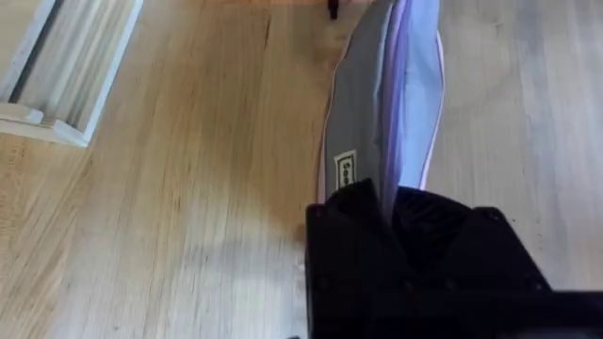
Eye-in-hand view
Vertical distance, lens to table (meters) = 0.277
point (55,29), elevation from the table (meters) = 0.043
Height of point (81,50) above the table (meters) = 0.024
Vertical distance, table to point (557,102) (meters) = 0.000
